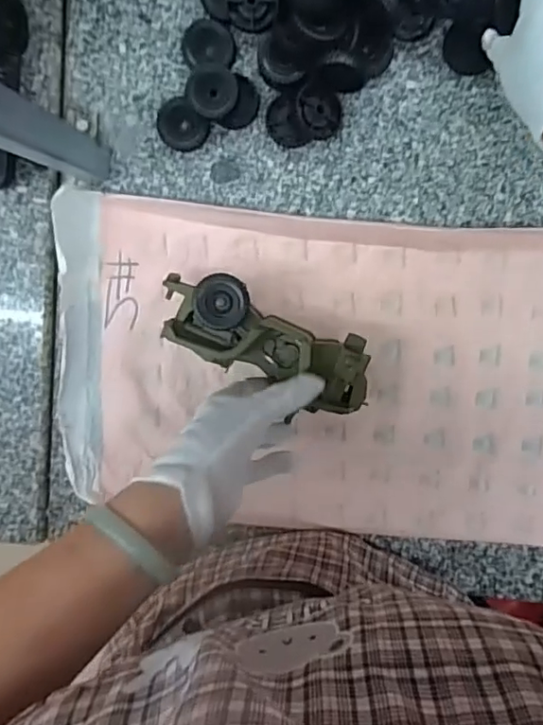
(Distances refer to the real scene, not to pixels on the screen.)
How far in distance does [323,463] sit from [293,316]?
0.14 metres

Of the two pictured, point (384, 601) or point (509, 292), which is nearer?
point (384, 601)

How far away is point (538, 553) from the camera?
0.53 meters

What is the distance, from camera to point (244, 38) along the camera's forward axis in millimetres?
488

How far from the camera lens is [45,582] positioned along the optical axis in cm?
31.1

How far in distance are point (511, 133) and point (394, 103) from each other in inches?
4.18

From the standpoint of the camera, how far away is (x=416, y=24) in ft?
1.50

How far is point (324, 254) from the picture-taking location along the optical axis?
50.7 centimetres

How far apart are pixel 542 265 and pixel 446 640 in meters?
0.39

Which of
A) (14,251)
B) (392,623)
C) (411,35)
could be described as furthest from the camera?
(14,251)

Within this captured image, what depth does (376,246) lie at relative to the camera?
1.643ft

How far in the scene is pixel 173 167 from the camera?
512mm

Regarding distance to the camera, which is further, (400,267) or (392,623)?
(400,267)

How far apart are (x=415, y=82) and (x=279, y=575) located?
0.42 m

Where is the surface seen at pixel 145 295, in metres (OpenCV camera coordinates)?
(-0.113, -0.061, 0.531)

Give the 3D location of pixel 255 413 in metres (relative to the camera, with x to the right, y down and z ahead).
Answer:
(-0.009, 0.034, 0.382)

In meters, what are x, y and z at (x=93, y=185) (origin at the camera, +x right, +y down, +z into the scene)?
(-0.156, -0.157, 0.519)

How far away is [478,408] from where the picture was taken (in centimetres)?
51.3

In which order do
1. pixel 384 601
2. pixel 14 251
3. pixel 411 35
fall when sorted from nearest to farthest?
pixel 384 601 → pixel 411 35 → pixel 14 251

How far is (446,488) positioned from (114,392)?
32.8 centimetres

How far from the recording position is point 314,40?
0.45m

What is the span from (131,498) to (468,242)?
0.35 meters
